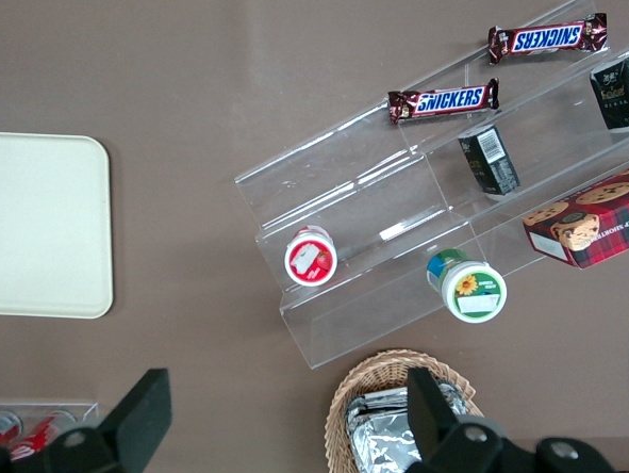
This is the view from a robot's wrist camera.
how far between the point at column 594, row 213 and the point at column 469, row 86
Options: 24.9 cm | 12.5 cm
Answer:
24.9 cm
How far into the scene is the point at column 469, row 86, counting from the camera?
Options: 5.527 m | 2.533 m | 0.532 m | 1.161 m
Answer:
0.532 m
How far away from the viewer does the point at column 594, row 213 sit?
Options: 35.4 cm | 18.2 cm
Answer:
35.4 cm
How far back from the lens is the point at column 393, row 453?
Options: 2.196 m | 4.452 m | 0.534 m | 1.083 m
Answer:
0.534 m
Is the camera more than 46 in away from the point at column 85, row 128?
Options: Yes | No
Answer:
No
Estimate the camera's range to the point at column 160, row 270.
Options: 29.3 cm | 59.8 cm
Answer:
59.8 cm
